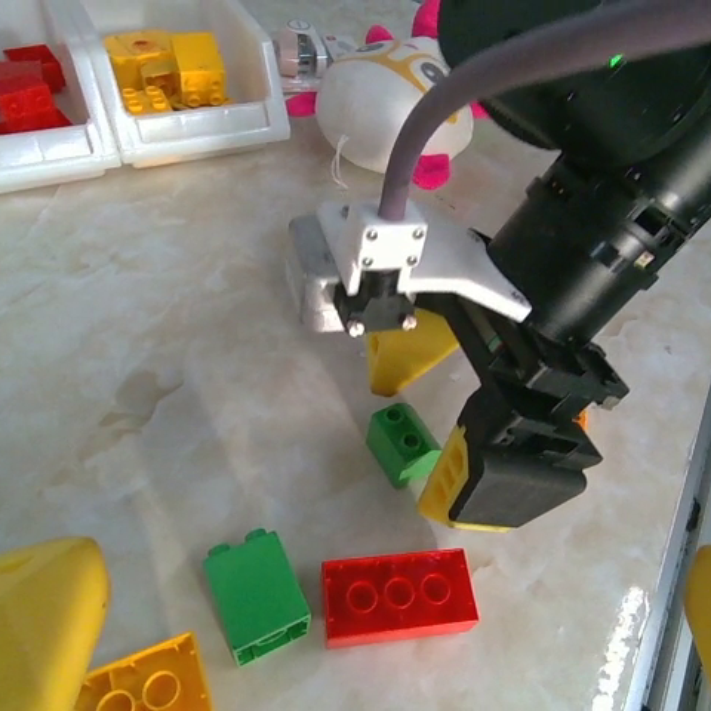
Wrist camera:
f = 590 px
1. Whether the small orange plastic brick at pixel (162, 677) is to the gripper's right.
no
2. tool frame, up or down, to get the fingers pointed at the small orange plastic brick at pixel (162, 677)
down
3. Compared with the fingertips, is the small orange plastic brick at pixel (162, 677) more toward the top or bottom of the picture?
bottom
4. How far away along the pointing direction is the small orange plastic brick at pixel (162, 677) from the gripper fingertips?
3 inches
